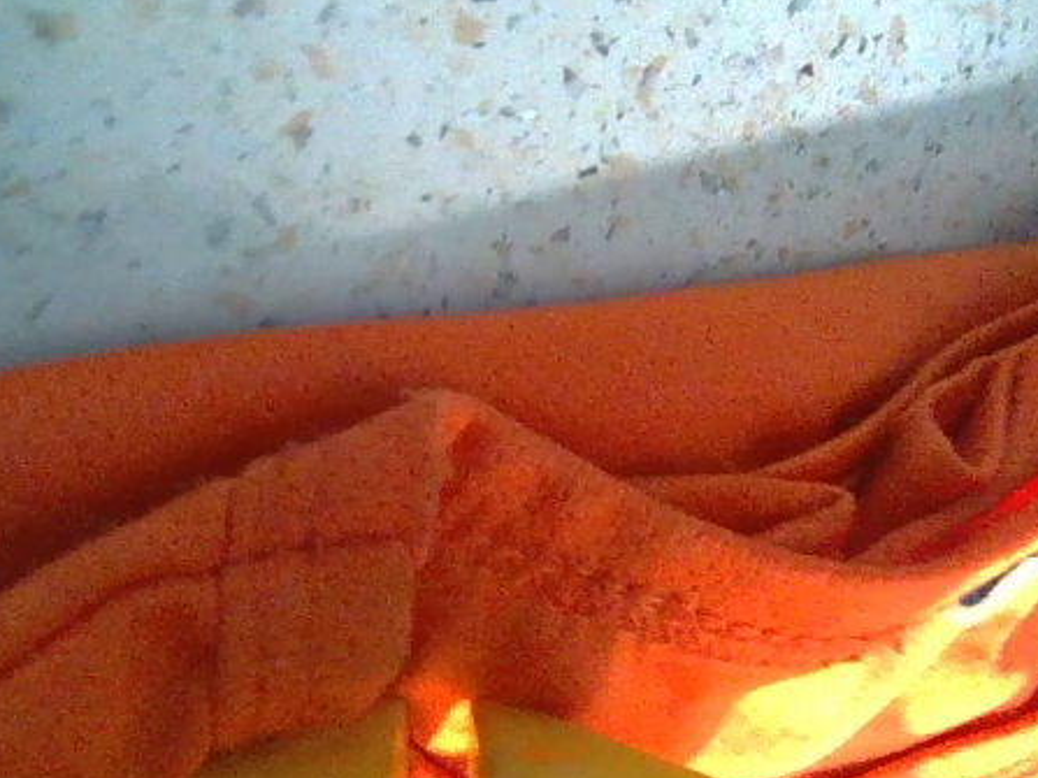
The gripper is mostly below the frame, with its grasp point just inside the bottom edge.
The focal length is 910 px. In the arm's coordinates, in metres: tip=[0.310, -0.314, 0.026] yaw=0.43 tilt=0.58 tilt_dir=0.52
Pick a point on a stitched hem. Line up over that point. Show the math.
Stitched hem: at (563, 560)
Where the gripper would land: (434, 748)
Gap right in the picture ≈ 0.010 m
Gap up in the picture ≈ 0.024 m
Picture right, in the arm's axes = (cos(yaw), sin(yaw)) = (cos(0.43), sin(0.43)) = (0.909, 0.417)
Picture up, in the arm's axes = (-sin(yaw), cos(yaw)) = (-0.417, 0.909)
Move = gap right × picture right + gap up × picture up = 0.010 × (0.909, 0.417) + 0.024 × (-0.417, 0.909) = (-0.001, 0.026) m
New position = tip + move = (0.310, -0.314) + (-0.001, 0.026) = (0.309, -0.288) m
Length of the move = √((-0.001)² + 0.026²) = 0.026 m
Already lined up (within 0.02 m)? 0.026 ≥ 0.02, so no
